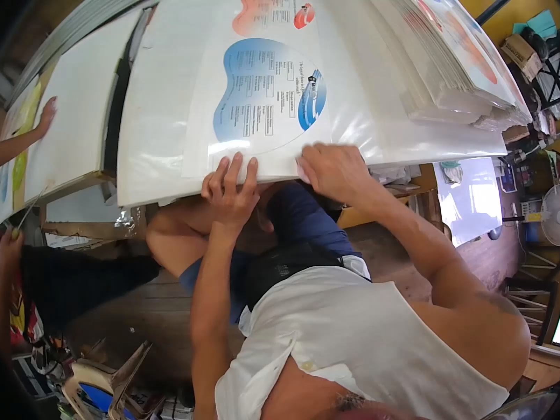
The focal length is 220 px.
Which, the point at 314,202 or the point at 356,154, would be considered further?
the point at 314,202

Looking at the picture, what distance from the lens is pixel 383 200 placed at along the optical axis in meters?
0.307

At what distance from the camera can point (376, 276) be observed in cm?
114.6

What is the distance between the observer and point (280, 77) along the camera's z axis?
0.387 meters

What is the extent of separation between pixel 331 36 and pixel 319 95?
0.219m

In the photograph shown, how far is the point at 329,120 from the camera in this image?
0.389 m

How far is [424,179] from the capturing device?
85.2cm

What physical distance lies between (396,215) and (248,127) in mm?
301

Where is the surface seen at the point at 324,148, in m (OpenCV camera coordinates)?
(0.072, -0.100, 0.334)

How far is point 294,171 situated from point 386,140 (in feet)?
0.716

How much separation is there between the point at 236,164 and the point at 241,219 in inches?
4.42

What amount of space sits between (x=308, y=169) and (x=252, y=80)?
227 millimetres

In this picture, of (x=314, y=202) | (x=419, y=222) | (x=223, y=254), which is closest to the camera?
(x=419, y=222)

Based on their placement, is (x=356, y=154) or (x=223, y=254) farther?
(x=223, y=254)

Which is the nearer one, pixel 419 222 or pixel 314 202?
pixel 419 222

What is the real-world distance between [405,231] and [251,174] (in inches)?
10.81

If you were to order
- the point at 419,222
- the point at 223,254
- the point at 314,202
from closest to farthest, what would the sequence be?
the point at 419,222 < the point at 223,254 < the point at 314,202

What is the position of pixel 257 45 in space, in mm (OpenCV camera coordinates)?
(-60, -379, 387)

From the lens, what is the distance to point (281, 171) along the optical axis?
37.2 centimetres

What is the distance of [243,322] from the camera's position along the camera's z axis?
0.509m

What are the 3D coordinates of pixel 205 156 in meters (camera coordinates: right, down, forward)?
(-0.133, -0.094, 0.358)

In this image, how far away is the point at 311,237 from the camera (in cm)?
52.7

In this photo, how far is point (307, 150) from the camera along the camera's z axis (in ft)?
1.119
